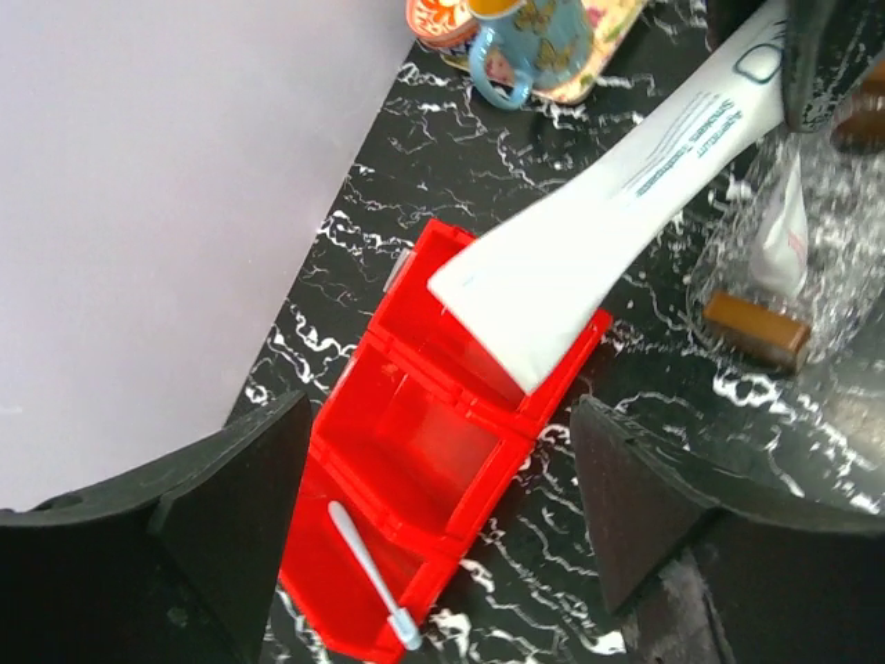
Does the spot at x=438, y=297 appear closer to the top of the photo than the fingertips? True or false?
True.
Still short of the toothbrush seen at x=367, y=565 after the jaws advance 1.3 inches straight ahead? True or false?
True
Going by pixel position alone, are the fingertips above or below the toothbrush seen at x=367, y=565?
In the shot, the fingertips are above the toothbrush seen at x=367, y=565.
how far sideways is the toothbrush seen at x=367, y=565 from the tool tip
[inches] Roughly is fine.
From here, 3 inches left.
